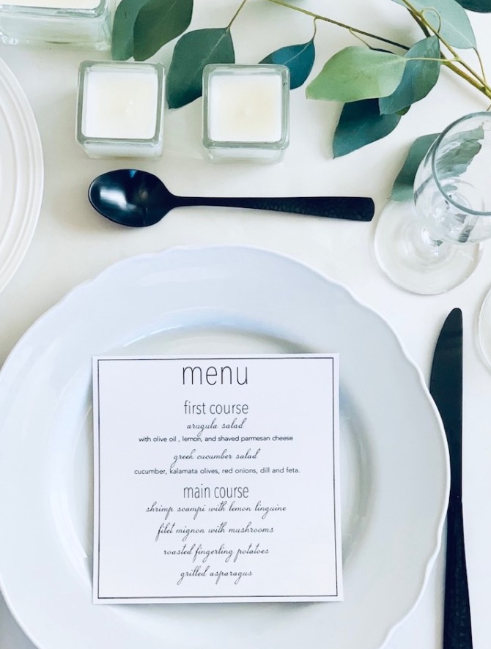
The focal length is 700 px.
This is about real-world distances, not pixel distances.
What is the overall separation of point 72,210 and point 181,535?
0.97 feet

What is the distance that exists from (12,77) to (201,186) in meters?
0.19

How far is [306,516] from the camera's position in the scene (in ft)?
1.92

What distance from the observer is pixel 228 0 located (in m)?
0.64

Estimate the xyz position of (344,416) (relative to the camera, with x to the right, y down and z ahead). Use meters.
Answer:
(0.08, 0.08, 0.60)

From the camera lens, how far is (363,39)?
640 millimetres

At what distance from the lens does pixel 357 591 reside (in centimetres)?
57

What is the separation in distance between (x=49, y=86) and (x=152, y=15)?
12cm

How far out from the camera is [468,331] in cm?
63

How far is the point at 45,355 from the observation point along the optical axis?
564mm

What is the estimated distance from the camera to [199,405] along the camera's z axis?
1.93 feet

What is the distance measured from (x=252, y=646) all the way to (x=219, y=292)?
0.95 ft

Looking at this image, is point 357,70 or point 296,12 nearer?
point 357,70

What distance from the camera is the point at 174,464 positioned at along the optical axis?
1.92 feet

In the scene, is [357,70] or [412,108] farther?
[412,108]

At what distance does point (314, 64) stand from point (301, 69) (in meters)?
0.03

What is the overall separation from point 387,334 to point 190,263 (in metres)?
0.17

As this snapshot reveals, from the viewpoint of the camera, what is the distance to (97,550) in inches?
22.5

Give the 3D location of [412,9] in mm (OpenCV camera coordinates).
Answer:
(138, -260, 579)

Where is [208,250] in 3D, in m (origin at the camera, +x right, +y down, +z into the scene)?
(-0.03, -0.06, 0.57)
